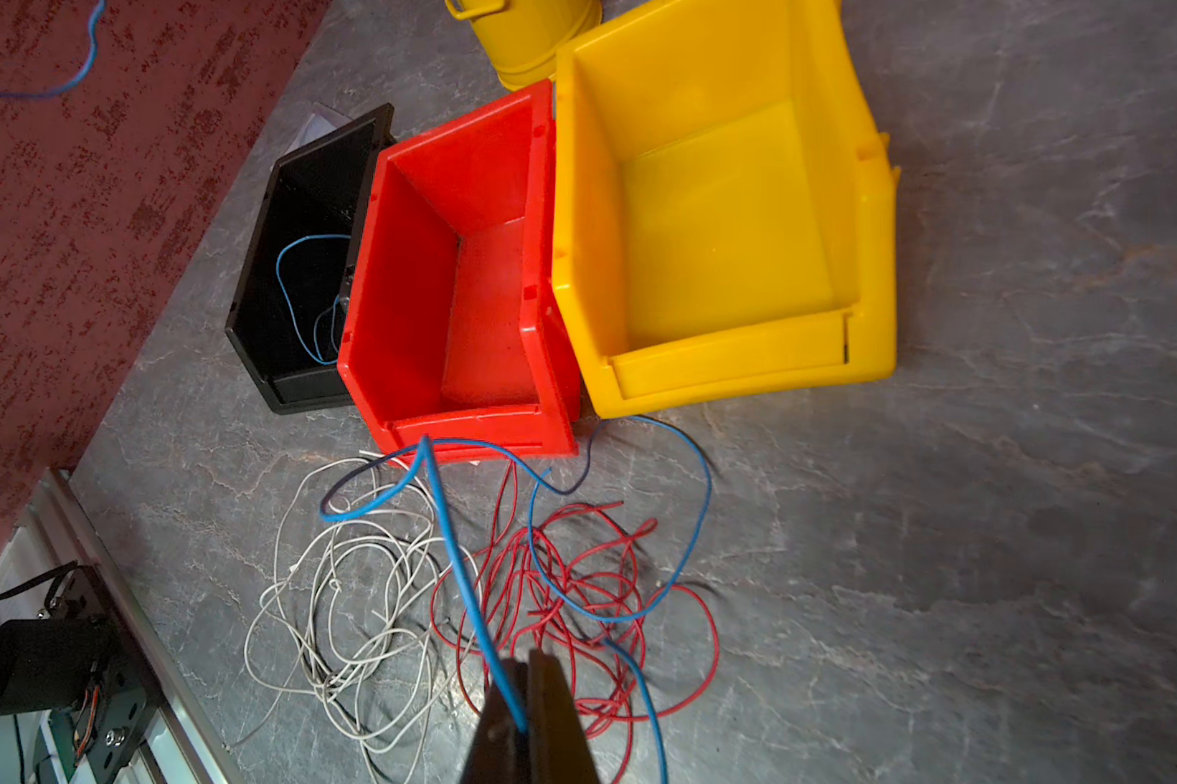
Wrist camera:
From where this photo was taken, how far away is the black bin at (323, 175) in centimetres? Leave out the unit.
37.8

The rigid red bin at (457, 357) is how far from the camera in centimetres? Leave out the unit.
32.6

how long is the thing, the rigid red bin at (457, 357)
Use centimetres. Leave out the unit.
17.1

